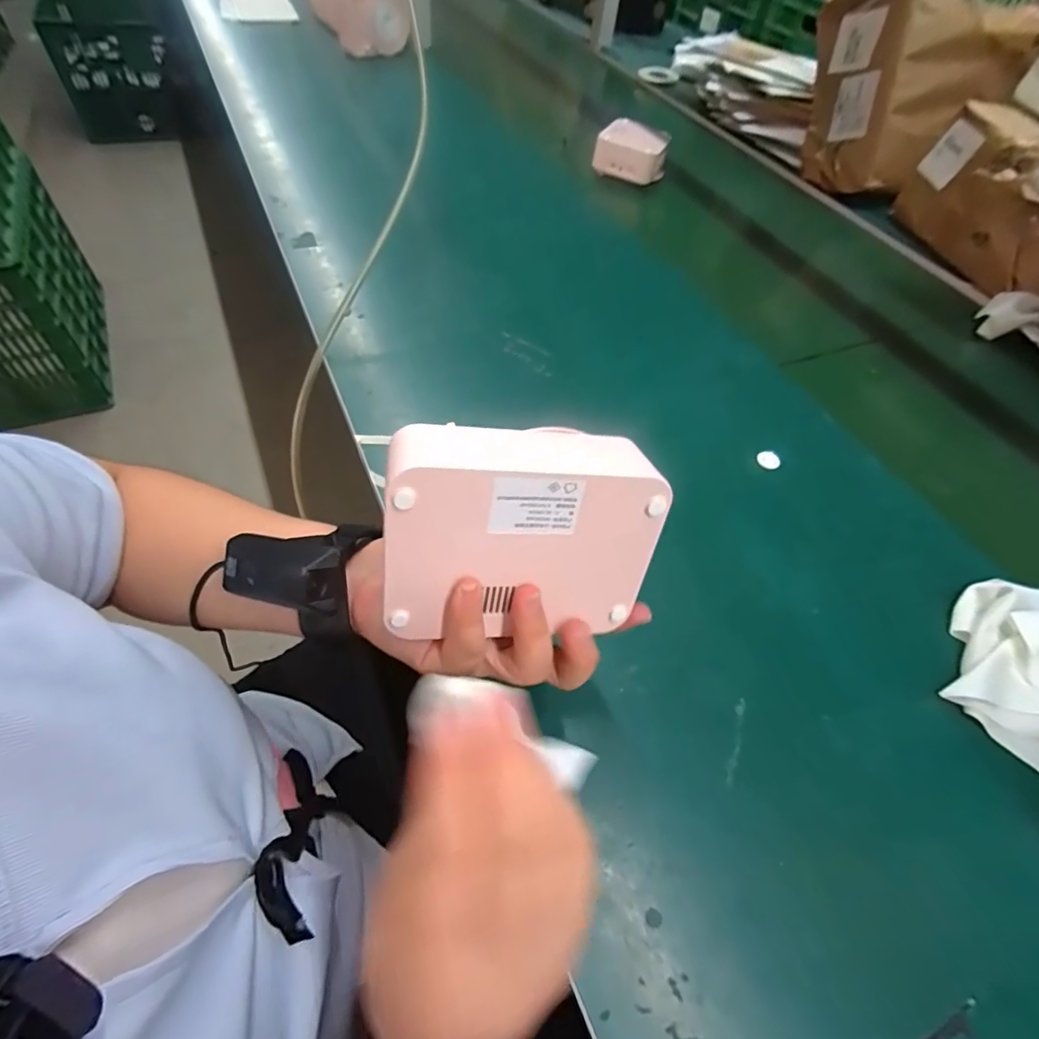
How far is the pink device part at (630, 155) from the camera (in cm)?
84.5
